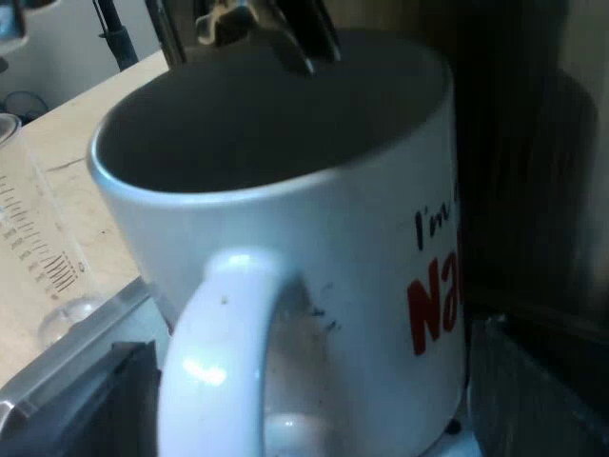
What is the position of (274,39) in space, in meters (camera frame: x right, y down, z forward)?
(-0.008, -0.041, 0.121)

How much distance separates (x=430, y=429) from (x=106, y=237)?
28.7cm

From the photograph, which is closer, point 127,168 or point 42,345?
point 127,168

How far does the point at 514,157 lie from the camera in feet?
0.509

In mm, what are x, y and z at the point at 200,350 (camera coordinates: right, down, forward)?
(-18, 18, 91)

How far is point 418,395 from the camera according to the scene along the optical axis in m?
0.141

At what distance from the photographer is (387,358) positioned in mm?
128

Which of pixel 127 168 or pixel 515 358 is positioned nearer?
pixel 515 358

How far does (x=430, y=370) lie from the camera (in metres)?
0.141

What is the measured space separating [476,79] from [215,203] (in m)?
0.082

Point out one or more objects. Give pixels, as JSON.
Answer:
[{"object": "spout", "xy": [257, 29]}, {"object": "measuring glass", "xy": [38, 248]}]

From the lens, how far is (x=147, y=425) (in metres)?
0.107

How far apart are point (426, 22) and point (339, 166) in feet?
0.212

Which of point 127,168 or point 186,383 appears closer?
point 186,383

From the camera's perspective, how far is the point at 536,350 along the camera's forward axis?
3.84 inches

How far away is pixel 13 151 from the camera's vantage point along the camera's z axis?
0.248 metres

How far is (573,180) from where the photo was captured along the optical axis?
15.0 centimetres

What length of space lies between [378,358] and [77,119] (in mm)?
510
